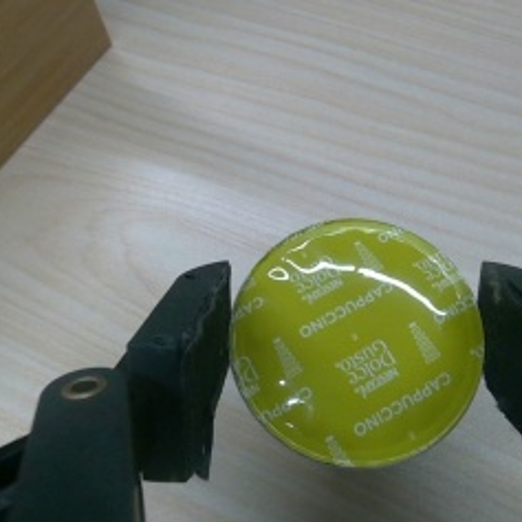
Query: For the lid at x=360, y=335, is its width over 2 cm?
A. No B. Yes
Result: B.
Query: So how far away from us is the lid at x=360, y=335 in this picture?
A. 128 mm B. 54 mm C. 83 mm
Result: C.
